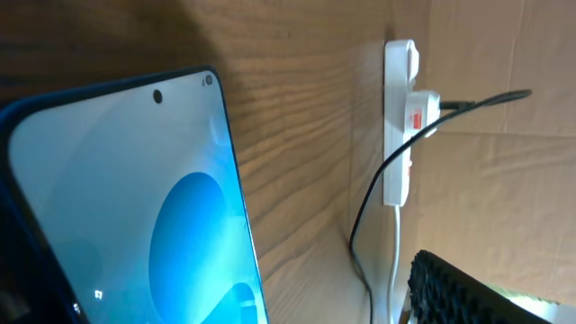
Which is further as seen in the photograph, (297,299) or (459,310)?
(297,299)

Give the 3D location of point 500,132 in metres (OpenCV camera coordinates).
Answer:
(0.484, -0.068, 0.665)

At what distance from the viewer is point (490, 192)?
71.1 centimetres

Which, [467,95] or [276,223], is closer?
[276,223]

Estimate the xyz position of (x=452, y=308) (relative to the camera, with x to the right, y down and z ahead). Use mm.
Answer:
(41, 37, 73)

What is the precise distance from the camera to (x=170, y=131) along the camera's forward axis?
0.090 metres

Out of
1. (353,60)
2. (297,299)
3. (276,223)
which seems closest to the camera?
(276,223)

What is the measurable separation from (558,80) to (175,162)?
0.779 m

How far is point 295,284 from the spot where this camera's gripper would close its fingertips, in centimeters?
10.6

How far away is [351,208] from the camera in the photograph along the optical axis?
279 mm

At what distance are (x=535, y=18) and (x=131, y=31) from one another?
2.524 ft

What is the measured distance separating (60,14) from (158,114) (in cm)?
3.1

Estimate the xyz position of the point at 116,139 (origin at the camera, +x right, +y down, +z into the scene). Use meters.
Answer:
(-0.044, -0.006, 0.074)

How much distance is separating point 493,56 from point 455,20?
0.115 metres

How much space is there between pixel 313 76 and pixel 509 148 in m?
0.686

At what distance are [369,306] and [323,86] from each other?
322 mm

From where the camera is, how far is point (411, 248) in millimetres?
760

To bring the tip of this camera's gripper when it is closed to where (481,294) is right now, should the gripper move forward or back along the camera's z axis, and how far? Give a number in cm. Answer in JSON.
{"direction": "back", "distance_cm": 3.0}

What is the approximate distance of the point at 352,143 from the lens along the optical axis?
26.5 centimetres

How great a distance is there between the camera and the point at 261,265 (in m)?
0.153

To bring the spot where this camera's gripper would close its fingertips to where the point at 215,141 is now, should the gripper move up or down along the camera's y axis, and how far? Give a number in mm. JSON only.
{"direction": "up", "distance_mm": 41}

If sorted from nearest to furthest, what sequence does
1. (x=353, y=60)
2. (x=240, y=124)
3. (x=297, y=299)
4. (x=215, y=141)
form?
1. (x=215, y=141)
2. (x=240, y=124)
3. (x=297, y=299)
4. (x=353, y=60)

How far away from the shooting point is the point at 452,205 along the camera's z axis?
2.527ft

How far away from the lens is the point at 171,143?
0.090 metres

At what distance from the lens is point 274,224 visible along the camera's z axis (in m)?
0.160

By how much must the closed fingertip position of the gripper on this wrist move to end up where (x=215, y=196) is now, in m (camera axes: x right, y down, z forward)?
(-0.027, -0.021, 0.013)

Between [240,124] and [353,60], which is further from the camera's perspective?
[353,60]
